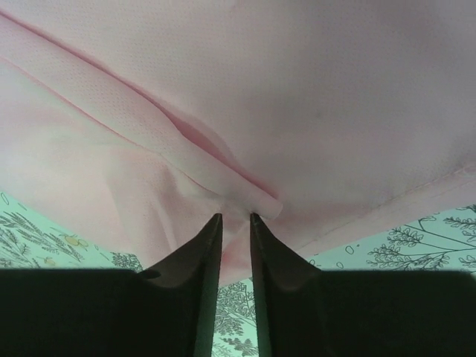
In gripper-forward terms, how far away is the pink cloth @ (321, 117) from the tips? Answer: approximately 0.5 inches
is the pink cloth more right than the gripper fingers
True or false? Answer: true
